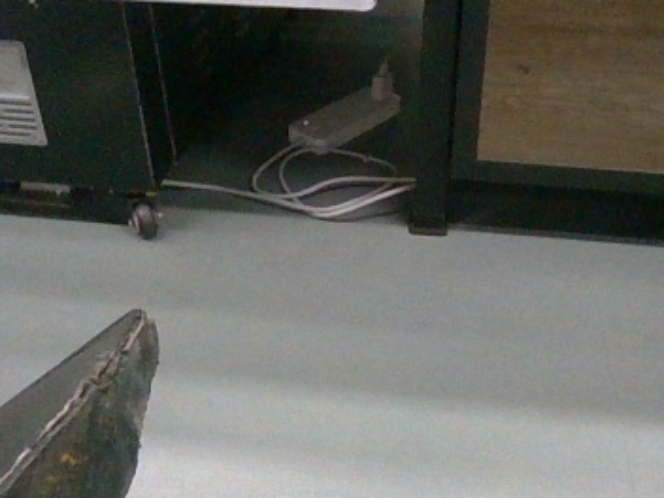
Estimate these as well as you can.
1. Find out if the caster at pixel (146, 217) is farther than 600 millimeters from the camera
Yep.
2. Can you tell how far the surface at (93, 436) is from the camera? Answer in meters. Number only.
0.085
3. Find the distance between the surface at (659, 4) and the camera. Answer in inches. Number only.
33.2
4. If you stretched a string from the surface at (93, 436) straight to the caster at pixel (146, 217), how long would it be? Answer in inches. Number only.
38.3
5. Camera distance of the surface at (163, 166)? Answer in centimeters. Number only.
107.9
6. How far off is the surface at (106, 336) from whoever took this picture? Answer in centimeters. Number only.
9.3
